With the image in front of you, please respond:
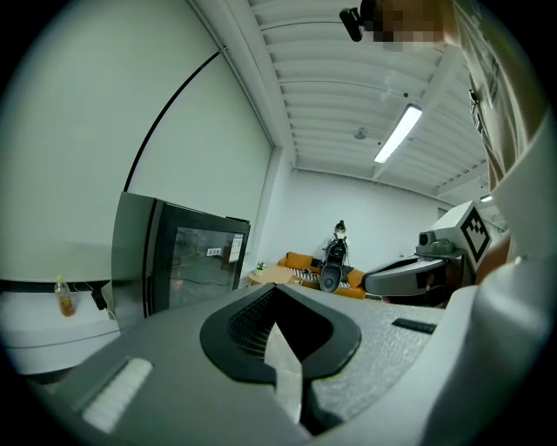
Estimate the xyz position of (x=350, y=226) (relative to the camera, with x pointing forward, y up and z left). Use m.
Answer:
(2.650, -0.142, -1.608)

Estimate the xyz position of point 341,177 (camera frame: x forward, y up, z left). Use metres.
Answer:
(2.845, 1.003, -1.534)

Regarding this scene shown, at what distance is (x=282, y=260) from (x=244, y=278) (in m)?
0.978

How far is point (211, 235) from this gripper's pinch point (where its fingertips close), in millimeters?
305

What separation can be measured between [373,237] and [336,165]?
1.817 meters

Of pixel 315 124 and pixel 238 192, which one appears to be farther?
pixel 315 124

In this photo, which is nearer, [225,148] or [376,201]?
[225,148]

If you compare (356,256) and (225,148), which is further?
(356,256)

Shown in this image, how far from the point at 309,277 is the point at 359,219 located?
1.673 metres

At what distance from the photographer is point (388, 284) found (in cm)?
11.4

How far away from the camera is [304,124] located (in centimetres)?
191.2

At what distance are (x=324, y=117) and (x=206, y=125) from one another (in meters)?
1.692

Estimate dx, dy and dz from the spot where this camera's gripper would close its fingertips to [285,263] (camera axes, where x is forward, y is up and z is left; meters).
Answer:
(2.496, -0.849, -0.161)

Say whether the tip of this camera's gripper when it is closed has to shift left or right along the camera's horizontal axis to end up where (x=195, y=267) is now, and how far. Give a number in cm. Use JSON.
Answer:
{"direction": "left", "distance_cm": 22.3}

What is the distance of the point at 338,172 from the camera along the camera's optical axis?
2.736m

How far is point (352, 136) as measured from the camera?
71.50 inches

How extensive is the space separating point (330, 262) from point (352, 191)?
179.6cm

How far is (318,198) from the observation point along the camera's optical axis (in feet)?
9.560

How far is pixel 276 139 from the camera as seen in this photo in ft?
6.796

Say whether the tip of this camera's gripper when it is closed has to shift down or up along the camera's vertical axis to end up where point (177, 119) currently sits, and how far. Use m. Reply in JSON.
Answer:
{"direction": "up", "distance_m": 0.783}

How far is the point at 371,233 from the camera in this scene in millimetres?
2507

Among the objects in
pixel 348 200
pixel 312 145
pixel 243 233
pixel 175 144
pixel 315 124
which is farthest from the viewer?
pixel 348 200

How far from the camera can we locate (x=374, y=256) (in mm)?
2415

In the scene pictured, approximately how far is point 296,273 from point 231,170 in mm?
1960

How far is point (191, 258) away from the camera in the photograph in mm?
286

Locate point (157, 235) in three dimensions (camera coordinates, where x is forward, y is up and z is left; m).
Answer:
(0.199, -0.031, 0.229)

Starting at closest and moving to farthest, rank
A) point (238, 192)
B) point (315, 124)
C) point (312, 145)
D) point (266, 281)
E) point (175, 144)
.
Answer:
point (175, 144) < point (266, 281) < point (238, 192) < point (315, 124) < point (312, 145)
